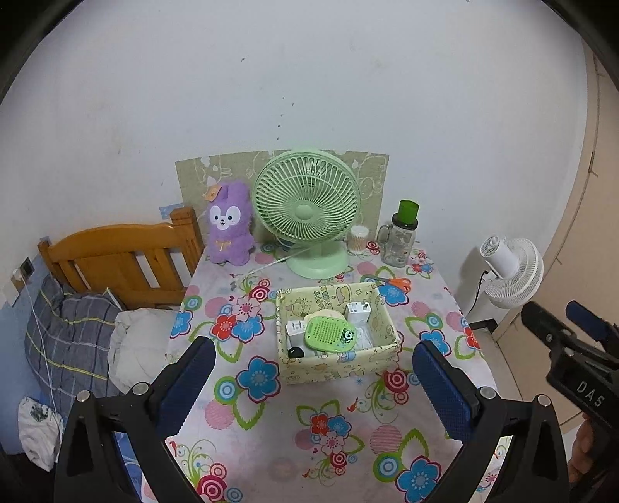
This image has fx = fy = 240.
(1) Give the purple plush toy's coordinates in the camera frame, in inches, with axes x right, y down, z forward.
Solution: -8.5, -3.0, 23.7
